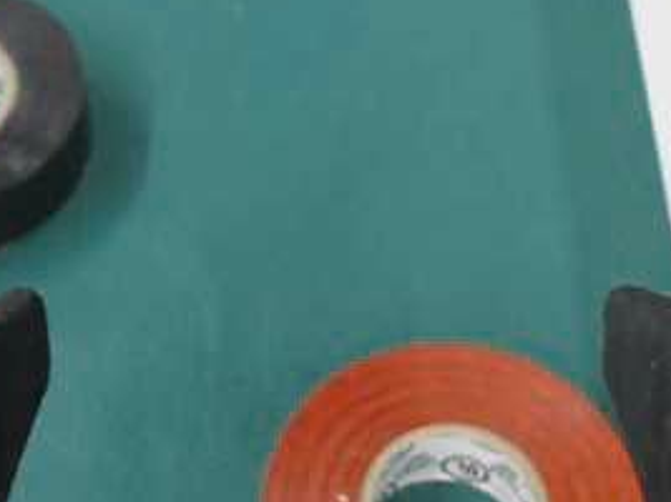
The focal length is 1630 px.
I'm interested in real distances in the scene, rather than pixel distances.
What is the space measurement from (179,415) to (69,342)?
3.0 cm

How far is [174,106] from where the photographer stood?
1.259ft

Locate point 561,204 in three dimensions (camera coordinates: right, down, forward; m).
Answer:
(0.051, -0.011, 0.370)

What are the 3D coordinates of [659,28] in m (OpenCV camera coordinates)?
(0.068, -0.047, 0.344)

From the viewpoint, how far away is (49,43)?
1.214 feet

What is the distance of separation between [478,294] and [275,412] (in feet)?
0.17

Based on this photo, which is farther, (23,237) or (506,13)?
(506,13)

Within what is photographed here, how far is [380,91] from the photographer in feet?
1.27

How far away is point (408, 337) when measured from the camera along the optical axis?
13.75 inches

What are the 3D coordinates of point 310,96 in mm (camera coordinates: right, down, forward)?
(-6, -36, 386)

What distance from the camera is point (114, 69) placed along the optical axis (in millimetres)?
390

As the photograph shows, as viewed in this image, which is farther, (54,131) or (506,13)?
(506,13)

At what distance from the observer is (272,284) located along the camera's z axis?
0.36 m

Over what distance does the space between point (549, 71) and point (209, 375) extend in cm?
11.5

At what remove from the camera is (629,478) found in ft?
1.02

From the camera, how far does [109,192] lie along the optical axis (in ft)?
1.21

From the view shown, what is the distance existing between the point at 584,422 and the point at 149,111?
13.0 centimetres

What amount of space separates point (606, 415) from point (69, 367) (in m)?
0.11

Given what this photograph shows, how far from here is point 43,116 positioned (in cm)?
35.8
